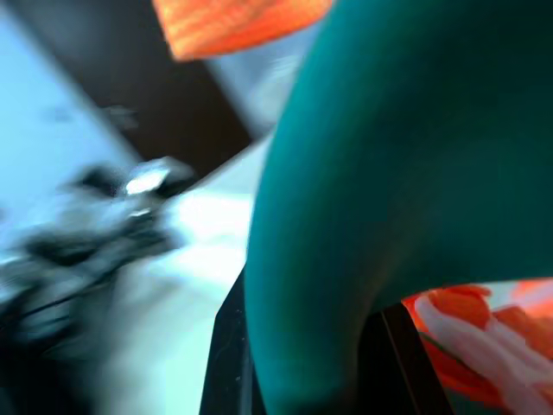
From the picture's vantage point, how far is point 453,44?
1.79 inches

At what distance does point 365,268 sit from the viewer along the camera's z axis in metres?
0.06

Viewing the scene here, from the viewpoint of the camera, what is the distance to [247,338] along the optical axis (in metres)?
0.06

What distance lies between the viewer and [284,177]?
49 mm

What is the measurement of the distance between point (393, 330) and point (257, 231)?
36 millimetres

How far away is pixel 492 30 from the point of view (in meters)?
0.04

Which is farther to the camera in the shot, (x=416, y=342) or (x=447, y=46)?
(x=416, y=342)

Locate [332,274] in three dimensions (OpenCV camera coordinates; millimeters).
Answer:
(10, 11, 56)

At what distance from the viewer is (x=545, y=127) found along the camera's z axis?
6.0cm

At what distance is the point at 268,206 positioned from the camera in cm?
5.1

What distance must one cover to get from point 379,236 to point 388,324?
19mm

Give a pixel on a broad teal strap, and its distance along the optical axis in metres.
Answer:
[389,174], 0.054 metres

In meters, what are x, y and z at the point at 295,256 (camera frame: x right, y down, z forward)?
(0.003, 0.007, 0.051)

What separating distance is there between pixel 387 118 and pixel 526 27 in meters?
0.02

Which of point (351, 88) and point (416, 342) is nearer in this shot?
point (351, 88)

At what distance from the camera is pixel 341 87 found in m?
0.04

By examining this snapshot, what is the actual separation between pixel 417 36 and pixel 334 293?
40 millimetres
